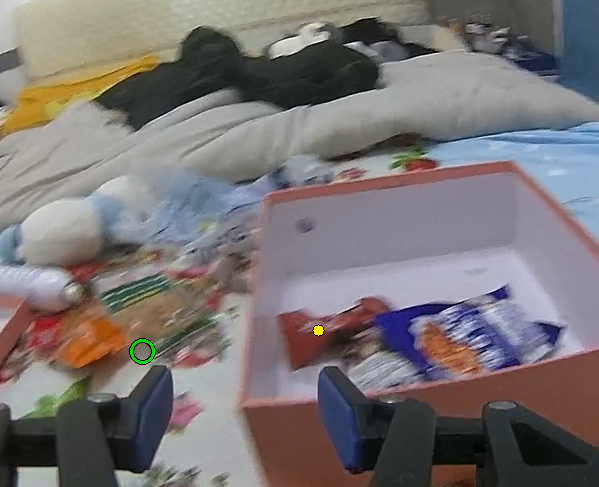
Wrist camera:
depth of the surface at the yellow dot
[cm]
about 48.2 centimetres
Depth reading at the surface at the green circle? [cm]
about 53.8 centimetres
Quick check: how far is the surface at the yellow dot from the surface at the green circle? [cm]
about 20.6 centimetres
